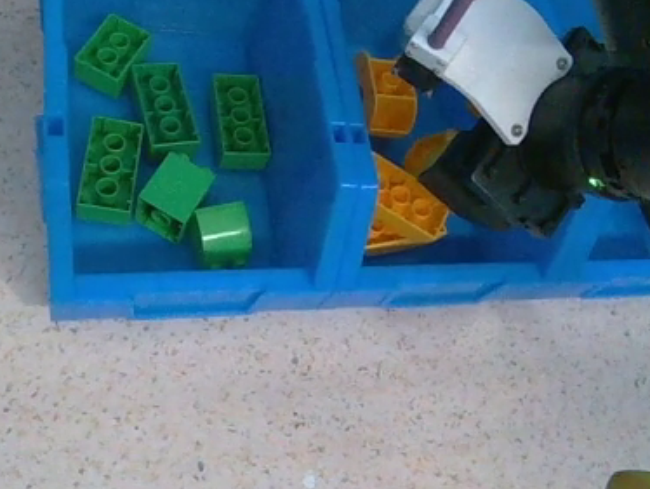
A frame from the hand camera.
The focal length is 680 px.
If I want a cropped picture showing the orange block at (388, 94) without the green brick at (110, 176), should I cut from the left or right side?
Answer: Left
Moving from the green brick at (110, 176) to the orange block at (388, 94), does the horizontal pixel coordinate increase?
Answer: Yes
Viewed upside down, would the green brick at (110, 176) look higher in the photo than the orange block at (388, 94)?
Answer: Yes
